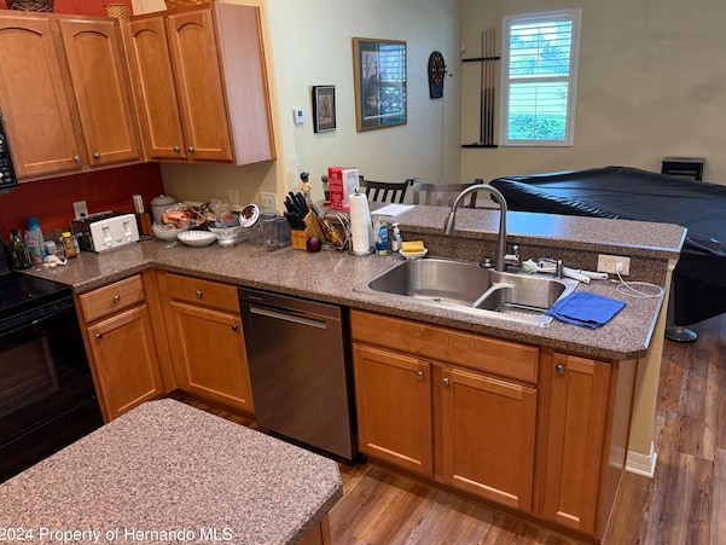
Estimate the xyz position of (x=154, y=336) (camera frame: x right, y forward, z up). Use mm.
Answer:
(-1122, 2938, -344)

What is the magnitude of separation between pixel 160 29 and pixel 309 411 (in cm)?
208

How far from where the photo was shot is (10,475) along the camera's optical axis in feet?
7.71

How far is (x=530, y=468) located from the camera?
6.59 feet

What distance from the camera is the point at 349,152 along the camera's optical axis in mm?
4311

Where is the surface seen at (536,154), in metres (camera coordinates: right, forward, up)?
(2.10, 6.53, 1.43)

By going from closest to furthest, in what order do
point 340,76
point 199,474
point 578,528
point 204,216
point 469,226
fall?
point 199,474 → point 578,528 → point 469,226 → point 204,216 → point 340,76

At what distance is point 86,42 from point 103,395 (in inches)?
70.1

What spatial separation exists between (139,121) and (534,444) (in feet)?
8.63

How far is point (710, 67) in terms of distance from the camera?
5438 millimetres

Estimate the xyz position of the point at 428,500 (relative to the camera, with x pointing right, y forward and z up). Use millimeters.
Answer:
(280, 2330, -979)

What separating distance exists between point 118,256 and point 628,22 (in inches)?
219

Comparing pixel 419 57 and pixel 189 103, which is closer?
pixel 189 103

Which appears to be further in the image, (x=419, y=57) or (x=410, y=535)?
(x=419, y=57)

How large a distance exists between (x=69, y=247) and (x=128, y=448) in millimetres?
1968

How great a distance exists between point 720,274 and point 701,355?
65cm

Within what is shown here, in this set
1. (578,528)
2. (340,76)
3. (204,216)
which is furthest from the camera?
(340,76)

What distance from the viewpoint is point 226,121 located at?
2801 mm

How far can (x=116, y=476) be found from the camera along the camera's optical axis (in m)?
1.15

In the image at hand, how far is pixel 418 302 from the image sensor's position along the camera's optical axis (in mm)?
2101

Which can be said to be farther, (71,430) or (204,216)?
(204,216)

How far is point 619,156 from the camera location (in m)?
6.13

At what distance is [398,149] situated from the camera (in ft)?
16.8
